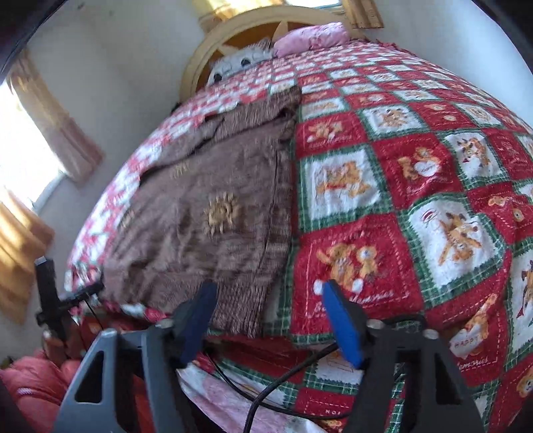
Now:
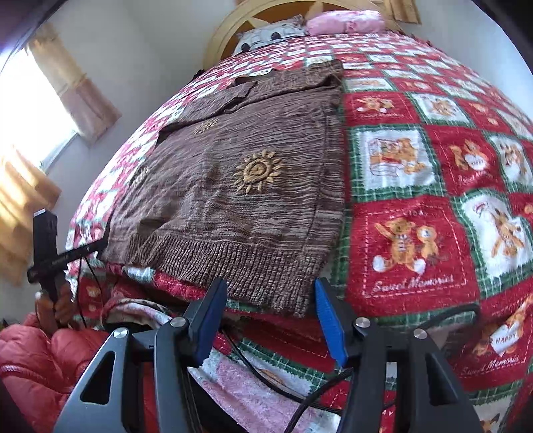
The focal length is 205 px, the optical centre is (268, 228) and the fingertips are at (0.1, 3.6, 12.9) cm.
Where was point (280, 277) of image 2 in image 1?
[236, 306]
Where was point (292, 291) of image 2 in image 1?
[245, 317]
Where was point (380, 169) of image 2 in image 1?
[325, 197]
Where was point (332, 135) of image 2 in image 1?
[282, 172]
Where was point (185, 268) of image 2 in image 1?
[168, 303]
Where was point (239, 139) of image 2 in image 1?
[206, 182]
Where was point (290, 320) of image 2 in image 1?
[253, 341]
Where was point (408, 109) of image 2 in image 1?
[356, 129]
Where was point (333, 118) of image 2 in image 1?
[283, 154]
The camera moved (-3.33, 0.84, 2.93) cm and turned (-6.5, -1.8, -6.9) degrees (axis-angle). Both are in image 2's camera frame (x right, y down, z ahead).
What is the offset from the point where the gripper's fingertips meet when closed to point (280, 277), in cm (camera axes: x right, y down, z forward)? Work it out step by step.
Same point in image 1: (236, 306)
Lens distortion: small
Without the rotation = (236, 306) rotated by (6.5, 1.8, 6.9) degrees = (236, 276)
Disparity in x = 236 - 280 = -44 px
Pixels from centre = 236 - 268 = -32 px
Depth = (focal length × move right - pixels from centre × move ahead) / disparity = (205 × (-3.33) - (-32) × 2.93) / (-44) = (-682.65 - (-93.76)) / (-44) = -588.89 / (-44) = 13.4 cm
Right of the camera = (x - centre x) × depth / focal length = (280 - 268) × 13.4 / 205 = 0.8 cm
Down from the camera = (y - centre y) × depth / focal length = (277 - 228) × 13.4 / 205 = 3.2 cm
From the fingertips = (right, down, depth) - fingertips = (0.8, 3.2, 13.4) - (0.1, 3.6, 12.9) = (0.7, -0.4, 0.5) cm
If I closed now, would that point be between the fingertips? maybe
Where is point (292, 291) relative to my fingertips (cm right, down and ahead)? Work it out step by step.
Same point in image 1: (245, 317)
Lens distortion: too large to triangulate
Depth by eye ≈ 12.1 cm
Right of the camera = (x - centre x) × depth / focal length = (292 - 268) × 12.1 / 205 = 1.4 cm
Down from the camera = (y - centre y) × depth / focal length = (291 - 228) × 12.1 / 205 = 3.7 cm
From the fingertips = (right, down, depth) - fingertips = (1.4, 3.7, 12.1) - (0.1, 3.6, 12.9) = (1.3, 0.1, -0.8) cm
If I closed now, would that point be between the fingertips? yes
